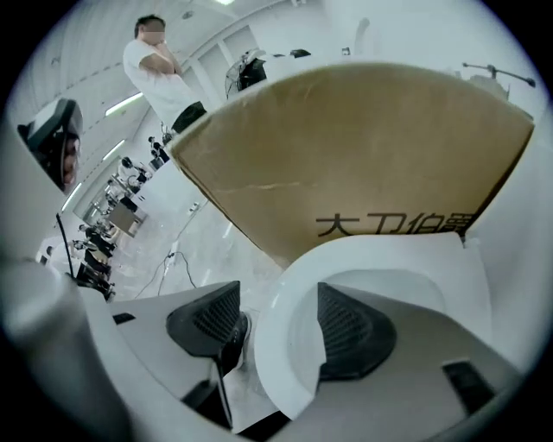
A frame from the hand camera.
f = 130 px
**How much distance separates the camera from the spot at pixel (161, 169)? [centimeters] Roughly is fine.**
roughly 136 cm

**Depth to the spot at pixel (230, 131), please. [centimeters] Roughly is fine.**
roughly 13 cm

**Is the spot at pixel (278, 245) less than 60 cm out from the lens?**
yes

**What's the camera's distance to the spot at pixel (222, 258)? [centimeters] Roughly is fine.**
roughly 82 cm

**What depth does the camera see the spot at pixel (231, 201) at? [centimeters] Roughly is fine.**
roughly 25 cm

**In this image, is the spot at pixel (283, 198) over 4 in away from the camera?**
yes

